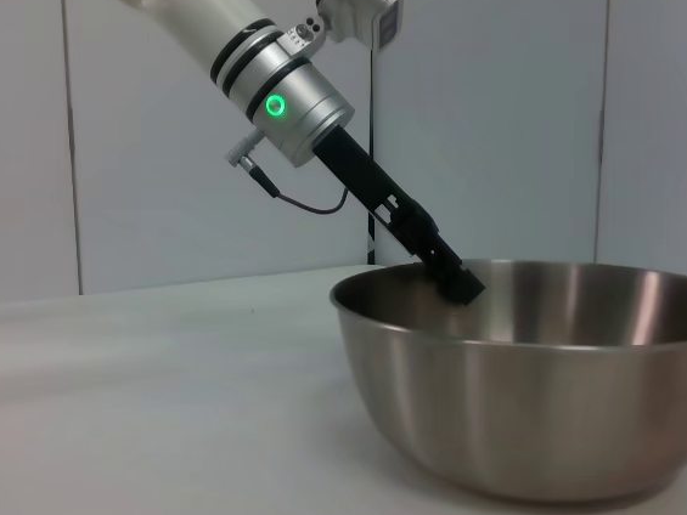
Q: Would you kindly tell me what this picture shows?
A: It shows a silver robot arm with a glowing green ring light, its black gripper reaching into a large, shiny metal bowl on a white surface, with pale panels behind.
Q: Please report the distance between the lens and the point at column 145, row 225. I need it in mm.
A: 858
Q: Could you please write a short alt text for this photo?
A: A robot arm with a black gripper reaches into a metal bowl on a white table.
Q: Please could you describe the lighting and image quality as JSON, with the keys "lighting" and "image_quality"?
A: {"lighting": "fairly even indoor light, with soft reflections on the metal", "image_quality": "main objects are clear, with slight softness"}
